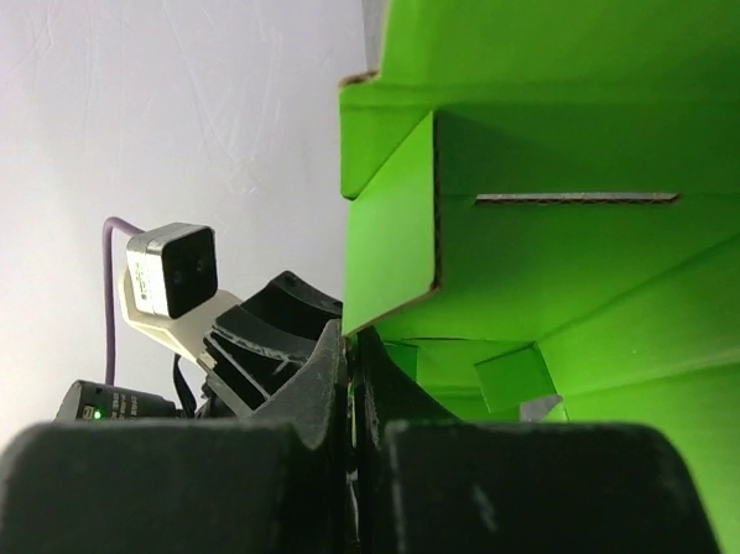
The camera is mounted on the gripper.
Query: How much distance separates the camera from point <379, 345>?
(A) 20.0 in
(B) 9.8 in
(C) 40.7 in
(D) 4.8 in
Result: D
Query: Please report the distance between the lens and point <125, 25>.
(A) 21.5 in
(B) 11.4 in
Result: A
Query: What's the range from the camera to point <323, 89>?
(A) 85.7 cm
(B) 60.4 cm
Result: B
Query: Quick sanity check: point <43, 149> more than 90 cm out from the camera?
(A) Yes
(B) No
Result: B
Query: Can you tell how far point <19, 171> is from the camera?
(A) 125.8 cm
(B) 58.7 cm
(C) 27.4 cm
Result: B
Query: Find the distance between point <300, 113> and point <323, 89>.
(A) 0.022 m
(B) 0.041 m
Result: B
